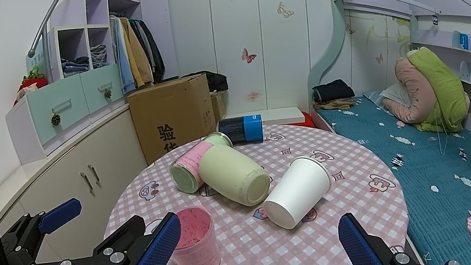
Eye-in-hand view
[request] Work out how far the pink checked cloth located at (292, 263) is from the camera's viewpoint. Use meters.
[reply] The camera is 0.227 m from the pink checked cloth located at (292, 263).
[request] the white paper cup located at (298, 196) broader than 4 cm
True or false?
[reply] True.
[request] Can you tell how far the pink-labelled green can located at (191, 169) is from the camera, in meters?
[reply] It's about 0.344 m away.
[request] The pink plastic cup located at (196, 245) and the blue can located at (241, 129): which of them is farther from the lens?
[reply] The blue can, it's more distant.
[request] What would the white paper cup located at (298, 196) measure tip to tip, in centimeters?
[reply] I'd say 10.5 cm.
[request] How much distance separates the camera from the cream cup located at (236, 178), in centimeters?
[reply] About 29.8 cm from the camera.
